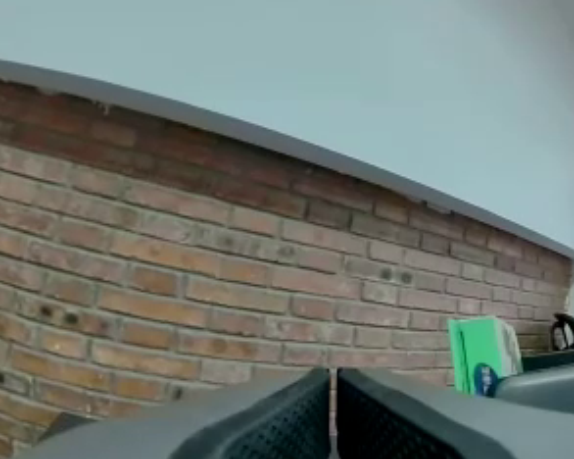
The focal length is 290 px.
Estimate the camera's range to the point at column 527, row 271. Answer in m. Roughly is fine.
roughly 0.95 meters
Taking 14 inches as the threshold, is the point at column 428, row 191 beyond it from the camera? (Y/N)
Y
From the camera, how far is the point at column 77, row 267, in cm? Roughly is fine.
roughly 56 centimeters
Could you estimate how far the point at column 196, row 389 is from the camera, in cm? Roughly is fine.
roughly 60 centimeters
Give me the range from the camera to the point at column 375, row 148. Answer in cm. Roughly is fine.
roughly 63 centimeters
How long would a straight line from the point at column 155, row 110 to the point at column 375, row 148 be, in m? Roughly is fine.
roughly 0.48 meters
